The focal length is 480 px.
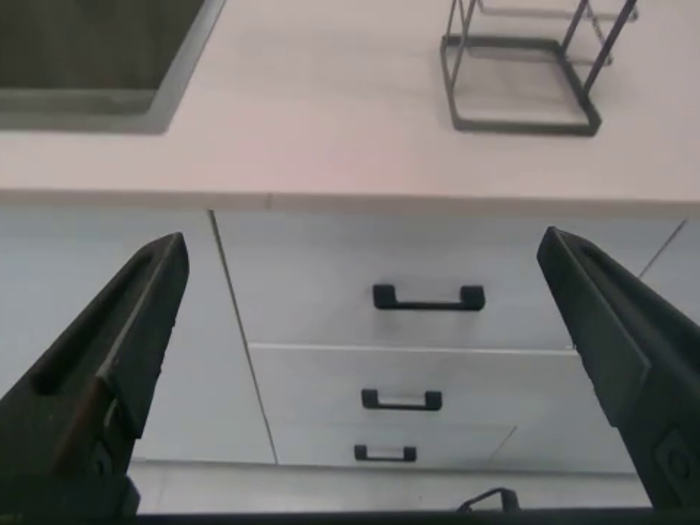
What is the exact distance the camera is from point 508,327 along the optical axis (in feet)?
1.67

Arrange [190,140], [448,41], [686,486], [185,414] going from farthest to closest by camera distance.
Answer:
[185,414]
[448,41]
[190,140]
[686,486]

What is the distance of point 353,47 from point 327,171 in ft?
0.71

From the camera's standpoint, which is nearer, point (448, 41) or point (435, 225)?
point (435, 225)

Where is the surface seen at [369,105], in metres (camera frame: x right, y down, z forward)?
(0.019, -0.142, 0.432)

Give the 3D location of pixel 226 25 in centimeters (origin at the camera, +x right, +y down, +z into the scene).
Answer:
(-13.9, -27.0, 53.6)

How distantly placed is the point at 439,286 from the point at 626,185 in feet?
0.56

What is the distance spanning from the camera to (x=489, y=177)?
1.216ft

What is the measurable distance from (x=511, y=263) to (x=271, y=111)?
9.86 inches

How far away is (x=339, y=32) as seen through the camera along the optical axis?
0.54 metres

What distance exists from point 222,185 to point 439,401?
437 millimetres

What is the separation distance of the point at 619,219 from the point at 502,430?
0.46 m

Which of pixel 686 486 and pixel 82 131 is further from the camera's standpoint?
pixel 82 131

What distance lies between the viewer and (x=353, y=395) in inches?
25.43

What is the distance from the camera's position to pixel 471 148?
0.39 metres

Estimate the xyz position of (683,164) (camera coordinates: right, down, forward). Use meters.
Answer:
(0.273, -0.080, 0.394)

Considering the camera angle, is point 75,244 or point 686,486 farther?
point 75,244

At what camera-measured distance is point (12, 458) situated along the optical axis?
0.06 m

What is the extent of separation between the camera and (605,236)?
0.40 m

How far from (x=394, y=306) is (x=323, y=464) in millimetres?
555

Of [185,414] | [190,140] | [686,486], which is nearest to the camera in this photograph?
[686,486]

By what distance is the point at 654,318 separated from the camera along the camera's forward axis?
95mm

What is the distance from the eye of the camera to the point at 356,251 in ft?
1.35
